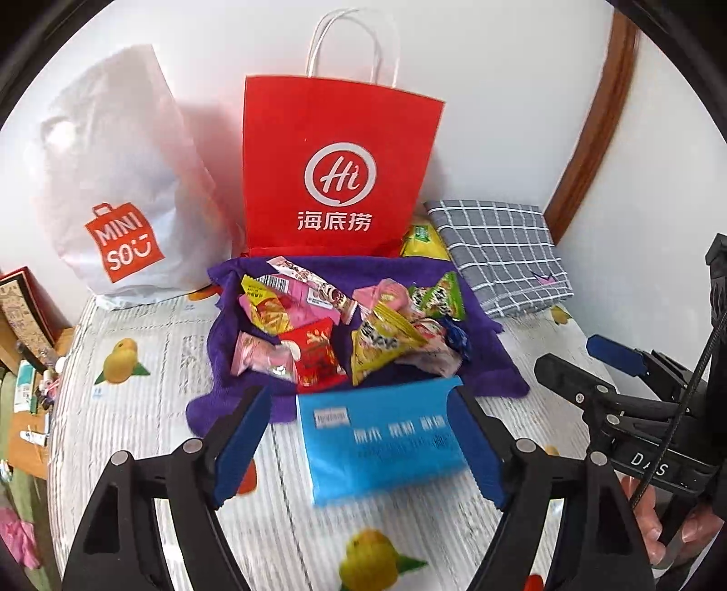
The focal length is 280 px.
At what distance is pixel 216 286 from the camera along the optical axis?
13.85 inches

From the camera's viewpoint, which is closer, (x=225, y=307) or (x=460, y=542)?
(x=460, y=542)

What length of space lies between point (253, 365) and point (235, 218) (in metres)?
0.250

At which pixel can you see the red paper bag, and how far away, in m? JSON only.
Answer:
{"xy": [336, 168], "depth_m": 0.287}

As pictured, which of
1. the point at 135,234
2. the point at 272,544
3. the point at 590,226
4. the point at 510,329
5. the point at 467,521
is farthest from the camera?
the point at 590,226

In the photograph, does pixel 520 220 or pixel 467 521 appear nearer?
pixel 467 521

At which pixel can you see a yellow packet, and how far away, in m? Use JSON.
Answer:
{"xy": [420, 237], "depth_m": 0.433}

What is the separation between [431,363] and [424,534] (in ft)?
0.609

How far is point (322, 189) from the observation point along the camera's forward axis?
0.305 meters

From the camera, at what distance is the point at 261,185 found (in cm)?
28.1

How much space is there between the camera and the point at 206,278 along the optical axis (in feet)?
1.085

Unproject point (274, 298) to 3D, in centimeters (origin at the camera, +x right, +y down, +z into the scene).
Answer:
(-8.3, -1.7, 26.9)

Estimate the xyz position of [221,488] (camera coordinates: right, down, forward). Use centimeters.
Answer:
(-3.8, 4.9, 6.1)

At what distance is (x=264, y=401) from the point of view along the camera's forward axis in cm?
10.4

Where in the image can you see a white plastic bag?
[123,182]

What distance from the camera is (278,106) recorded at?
0.702 feet

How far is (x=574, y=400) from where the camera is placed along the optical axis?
10.7cm

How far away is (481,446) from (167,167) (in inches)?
12.49

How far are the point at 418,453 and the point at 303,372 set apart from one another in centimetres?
13.0

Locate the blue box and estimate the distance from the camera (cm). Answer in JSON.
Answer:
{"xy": [386, 450], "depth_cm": 19.3}

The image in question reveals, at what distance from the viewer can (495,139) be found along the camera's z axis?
39.7cm

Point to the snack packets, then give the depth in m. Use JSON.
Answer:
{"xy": [384, 343], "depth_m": 0.267}

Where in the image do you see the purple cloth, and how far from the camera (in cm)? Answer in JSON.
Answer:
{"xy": [482, 364], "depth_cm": 32.8}
